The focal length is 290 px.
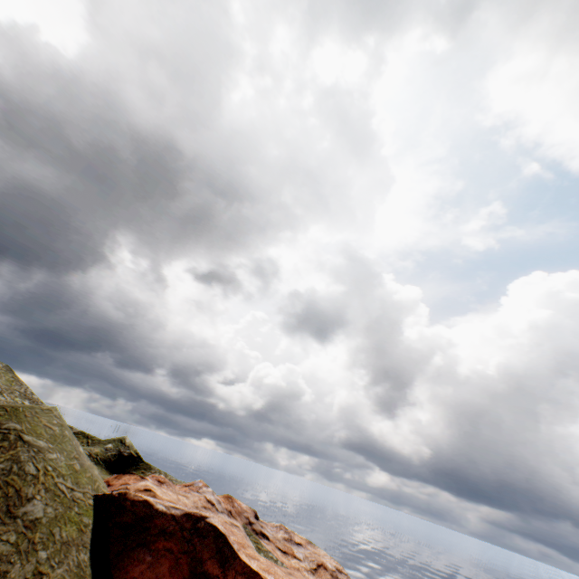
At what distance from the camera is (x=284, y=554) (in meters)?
37.8

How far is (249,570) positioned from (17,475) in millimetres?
18031

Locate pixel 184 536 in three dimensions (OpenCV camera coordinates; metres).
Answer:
(-8.44, 19.82, 23.19)

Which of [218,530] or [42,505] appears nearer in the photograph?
[42,505]

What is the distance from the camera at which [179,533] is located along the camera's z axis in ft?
76.4

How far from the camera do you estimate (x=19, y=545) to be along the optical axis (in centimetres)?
1698

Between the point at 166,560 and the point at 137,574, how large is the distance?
1930 millimetres

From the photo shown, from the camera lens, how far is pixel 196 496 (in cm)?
3269

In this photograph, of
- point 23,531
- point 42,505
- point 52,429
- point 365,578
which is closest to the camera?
point 23,531

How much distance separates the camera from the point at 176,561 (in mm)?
21969

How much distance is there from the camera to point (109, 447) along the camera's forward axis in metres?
41.7

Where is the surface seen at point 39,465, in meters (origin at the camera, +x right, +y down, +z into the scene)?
(-18.37, 12.93, 21.27)

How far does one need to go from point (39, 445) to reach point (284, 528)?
117ft

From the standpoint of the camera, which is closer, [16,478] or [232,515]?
[16,478]

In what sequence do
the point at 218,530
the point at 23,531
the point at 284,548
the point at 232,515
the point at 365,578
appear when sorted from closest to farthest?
the point at 23,531, the point at 218,530, the point at 232,515, the point at 284,548, the point at 365,578

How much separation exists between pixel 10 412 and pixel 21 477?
6565 mm

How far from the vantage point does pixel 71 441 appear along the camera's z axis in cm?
2614

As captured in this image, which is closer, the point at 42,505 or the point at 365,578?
the point at 42,505

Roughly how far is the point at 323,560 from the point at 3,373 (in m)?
60.5

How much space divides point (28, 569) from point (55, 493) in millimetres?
4934

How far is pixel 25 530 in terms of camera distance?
17781mm

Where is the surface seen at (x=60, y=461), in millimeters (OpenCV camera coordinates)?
(-18356, 13795, 23172)

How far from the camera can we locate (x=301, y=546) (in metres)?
41.4
